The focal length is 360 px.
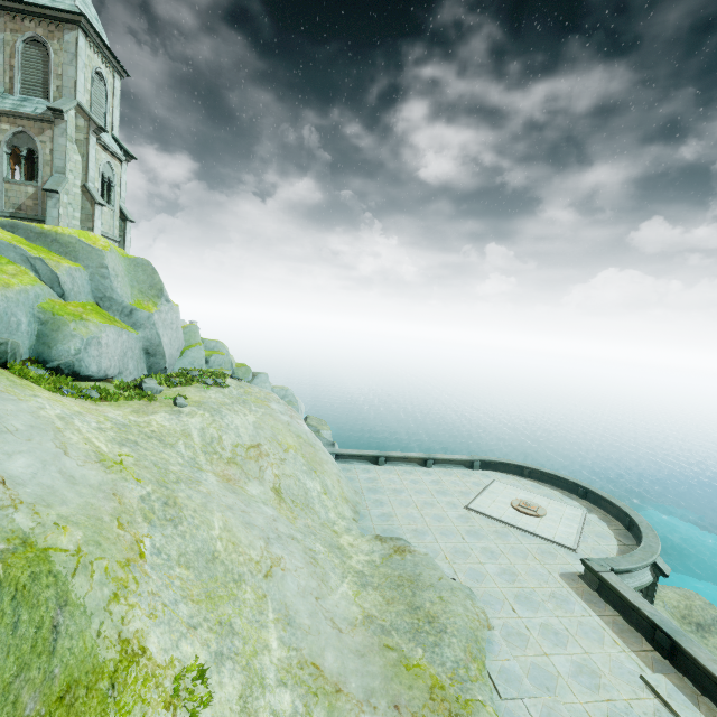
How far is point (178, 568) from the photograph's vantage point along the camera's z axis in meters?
9.14

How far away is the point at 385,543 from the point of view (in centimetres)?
1650

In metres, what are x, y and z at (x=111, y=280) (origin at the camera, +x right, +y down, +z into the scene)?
(-12.94, -4.08, 18.78)

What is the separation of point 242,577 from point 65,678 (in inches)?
180

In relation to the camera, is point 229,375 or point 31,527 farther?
point 229,375

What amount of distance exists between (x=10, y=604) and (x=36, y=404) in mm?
6028

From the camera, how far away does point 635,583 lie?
1589cm

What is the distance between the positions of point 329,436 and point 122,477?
20.4 meters

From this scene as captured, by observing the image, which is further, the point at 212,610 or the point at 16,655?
the point at 212,610

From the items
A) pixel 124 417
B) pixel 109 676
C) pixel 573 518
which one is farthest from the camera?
pixel 573 518

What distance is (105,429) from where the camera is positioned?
464 inches

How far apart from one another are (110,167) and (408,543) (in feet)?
104

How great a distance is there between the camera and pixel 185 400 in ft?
58.4

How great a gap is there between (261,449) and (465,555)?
1074 centimetres

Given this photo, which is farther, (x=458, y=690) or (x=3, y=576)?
(x=458, y=690)

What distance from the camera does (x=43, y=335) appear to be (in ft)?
48.5

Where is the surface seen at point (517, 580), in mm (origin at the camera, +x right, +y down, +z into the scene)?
(6733, 9445, 15227)

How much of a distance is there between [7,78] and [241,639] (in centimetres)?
3370

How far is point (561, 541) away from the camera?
60.5 feet

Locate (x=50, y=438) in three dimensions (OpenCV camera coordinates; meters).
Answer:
(-8.05, 2.10, 9.38)

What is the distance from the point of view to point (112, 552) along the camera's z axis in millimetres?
7969

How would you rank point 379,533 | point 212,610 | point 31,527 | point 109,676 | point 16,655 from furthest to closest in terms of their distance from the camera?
1. point 379,533
2. point 212,610
3. point 31,527
4. point 109,676
5. point 16,655

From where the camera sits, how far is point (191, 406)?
56.5ft
